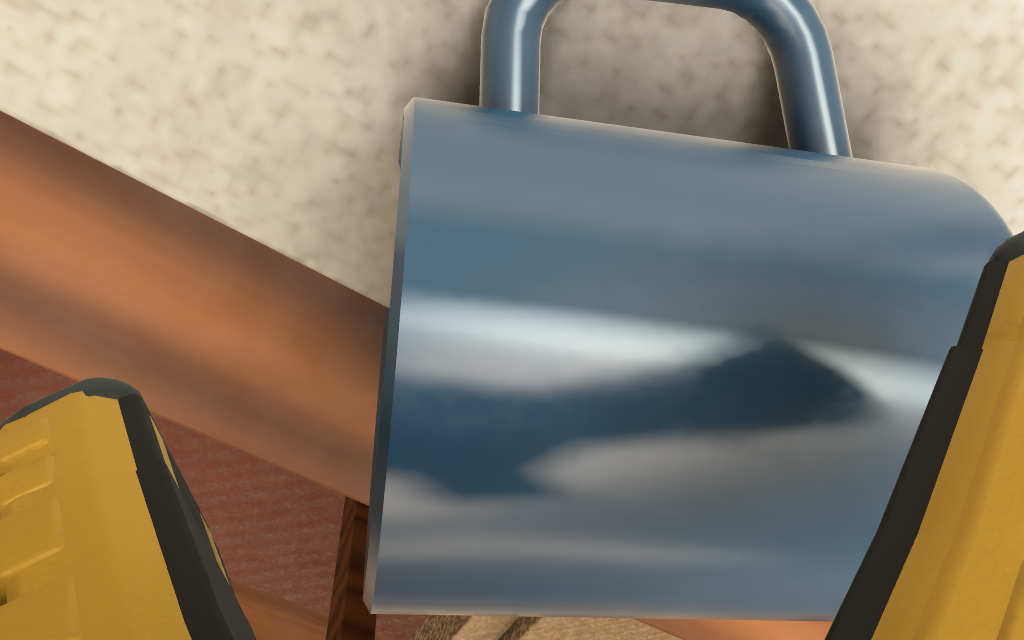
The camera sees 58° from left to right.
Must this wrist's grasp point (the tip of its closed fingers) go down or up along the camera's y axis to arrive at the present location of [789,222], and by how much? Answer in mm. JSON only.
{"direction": "up", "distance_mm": 28}

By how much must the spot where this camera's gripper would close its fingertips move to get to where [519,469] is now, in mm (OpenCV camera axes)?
(-5, 8, 11)

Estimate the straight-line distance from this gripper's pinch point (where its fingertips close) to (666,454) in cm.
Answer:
2.2

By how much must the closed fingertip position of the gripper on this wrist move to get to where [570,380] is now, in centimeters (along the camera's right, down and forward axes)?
(0.2, -0.5, 1.0)

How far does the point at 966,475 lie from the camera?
0.246 feet

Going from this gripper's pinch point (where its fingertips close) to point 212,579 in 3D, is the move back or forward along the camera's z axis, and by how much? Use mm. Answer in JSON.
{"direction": "back", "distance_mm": 28}

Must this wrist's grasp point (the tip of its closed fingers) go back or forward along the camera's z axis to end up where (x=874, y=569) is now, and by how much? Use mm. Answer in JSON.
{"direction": "back", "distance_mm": 46}

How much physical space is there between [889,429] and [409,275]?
7.3 cm

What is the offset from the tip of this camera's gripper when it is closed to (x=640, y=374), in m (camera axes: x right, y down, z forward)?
(0.012, -0.005, 0.011)

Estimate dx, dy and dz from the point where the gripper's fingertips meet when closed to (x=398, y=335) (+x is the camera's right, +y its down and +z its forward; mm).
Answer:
(-21, -11, 6)

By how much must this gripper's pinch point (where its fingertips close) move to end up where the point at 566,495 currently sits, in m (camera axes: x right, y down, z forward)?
(0.002, 0.012, 0.013)

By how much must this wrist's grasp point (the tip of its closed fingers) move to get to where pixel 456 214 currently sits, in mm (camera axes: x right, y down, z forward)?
(-13, -28, 13)

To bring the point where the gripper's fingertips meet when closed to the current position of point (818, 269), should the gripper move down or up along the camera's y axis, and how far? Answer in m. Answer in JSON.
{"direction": "up", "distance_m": 0.020}

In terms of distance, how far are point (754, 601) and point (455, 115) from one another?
9.1 centimetres

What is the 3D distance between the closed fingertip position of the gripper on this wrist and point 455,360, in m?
0.017

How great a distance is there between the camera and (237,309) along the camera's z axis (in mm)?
213

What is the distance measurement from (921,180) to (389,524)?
0.344ft

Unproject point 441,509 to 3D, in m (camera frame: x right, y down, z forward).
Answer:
(-0.010, 0.026, 0.129)

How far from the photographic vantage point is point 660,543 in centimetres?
13.7

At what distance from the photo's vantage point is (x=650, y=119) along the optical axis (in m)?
0.187
